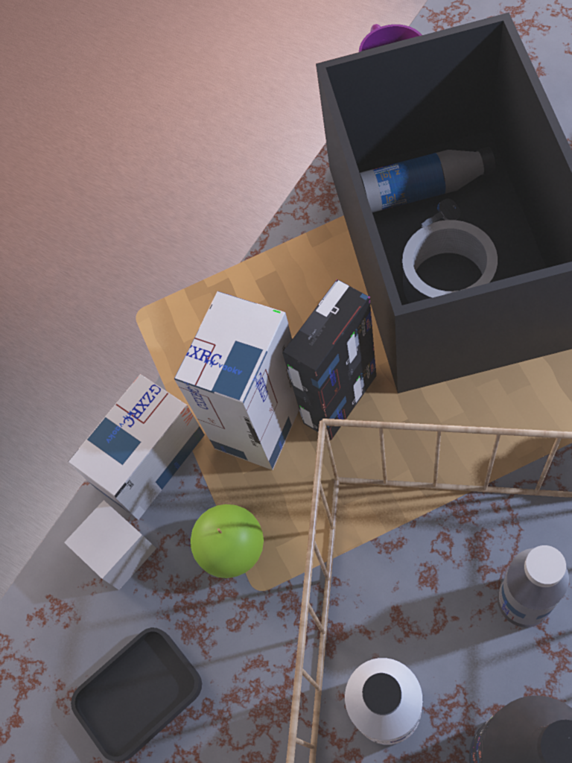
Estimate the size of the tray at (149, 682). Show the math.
Real size: about 10.9 cm
Opposite edges: (89, 735), (182, 654)
Apparent size = sqrt((182 - 89)^2 + (735 - 654)^2) = 123 px
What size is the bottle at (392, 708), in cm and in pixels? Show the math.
Real size: about 6.4 cm
Opposite edges: (355, 670), (414, 730)
Apparent size = sqrt((414 - 355)^2 + (730 - 670)^2) = 84 px
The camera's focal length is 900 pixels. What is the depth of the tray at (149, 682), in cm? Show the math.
Distance = focal length * real size / apparent size = 900 * 10.9 / 123 = 79.8 cm
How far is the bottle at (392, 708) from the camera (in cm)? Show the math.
Distance = focal length * real size / apparent size = 900 * 6.4 / 84 = 68.6 cm
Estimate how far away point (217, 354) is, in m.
0.776
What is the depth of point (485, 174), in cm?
100.2
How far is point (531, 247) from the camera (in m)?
0.980
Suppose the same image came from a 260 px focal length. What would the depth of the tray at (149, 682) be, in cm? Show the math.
Distance = focal length * real size / apparent size = 260 * 10.9 / 123 = 23.0 cm
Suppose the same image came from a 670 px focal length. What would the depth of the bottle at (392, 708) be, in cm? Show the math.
Distance = focal length * real size / apparent size = 670 * 6.4 / 84 = 51.0 cm
